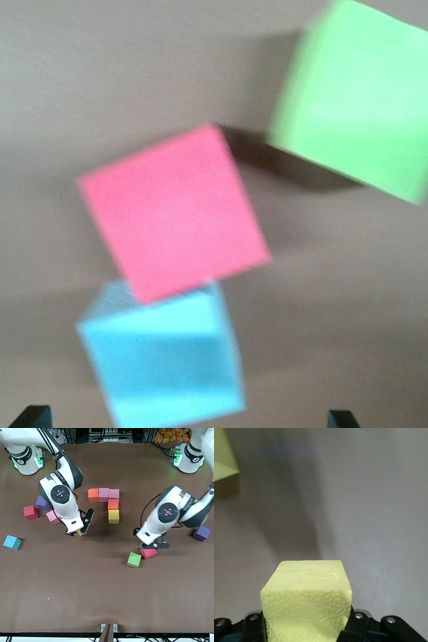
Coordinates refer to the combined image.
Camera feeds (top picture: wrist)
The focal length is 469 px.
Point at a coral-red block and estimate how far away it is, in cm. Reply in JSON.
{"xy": [174, 210], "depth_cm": 19.2}
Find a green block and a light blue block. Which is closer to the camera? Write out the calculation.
Green block: pixel (375, 96), depth ≈ 18.1 cm
Light blue block: pixel (169, 362), depth ≈ 21.2 cm
Compare the depths: 18.1 < 21.2
Answer: green block
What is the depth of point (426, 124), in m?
0.184
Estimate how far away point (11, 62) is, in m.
0.231
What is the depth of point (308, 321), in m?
0.270
